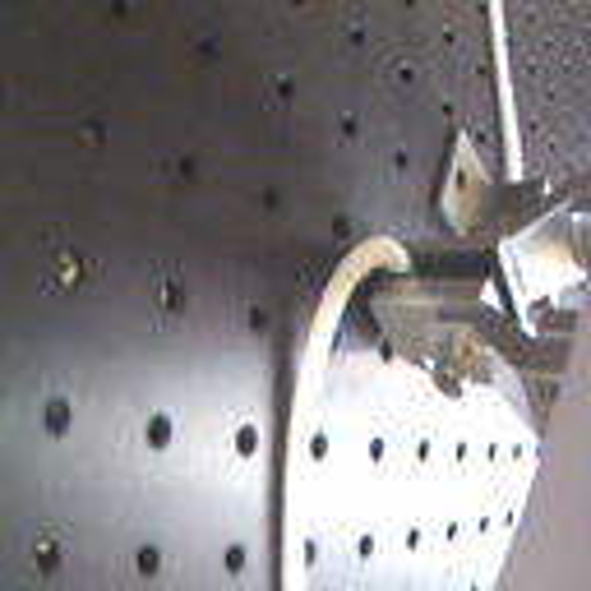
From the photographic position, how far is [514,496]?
0.682 feet

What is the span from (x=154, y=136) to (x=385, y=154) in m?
0.079

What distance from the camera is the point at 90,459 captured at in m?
0.101

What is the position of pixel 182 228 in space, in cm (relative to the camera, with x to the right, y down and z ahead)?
(-2.6, -1.2, 11.5)

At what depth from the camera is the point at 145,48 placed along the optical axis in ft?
0.361

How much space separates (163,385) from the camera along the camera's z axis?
0.368 feet

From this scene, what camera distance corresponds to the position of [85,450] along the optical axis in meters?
0.100

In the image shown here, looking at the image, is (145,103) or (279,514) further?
(279,514)

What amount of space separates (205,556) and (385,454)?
2.62 inches

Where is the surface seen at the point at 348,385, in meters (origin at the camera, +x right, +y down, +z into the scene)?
(0.017, 0.021, 0.146)

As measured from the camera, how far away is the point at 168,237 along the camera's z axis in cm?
11.3

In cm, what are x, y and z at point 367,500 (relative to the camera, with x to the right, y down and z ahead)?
(2.4, 5.0, 15.0)

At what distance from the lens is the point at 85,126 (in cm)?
10.3

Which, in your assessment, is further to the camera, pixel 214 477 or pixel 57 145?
pixel 214 477

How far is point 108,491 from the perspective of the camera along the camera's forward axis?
0.103 meters

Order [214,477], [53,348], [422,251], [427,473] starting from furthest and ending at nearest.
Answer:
[427,473] > [422,251] > [214,477] > [53,348]

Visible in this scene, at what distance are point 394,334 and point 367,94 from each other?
6.0cm

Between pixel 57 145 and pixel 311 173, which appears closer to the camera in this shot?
pixel 57 145

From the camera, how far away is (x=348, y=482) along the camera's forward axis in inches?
5.73

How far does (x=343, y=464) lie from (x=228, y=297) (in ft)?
0.179

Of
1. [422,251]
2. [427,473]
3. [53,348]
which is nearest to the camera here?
[53,348]
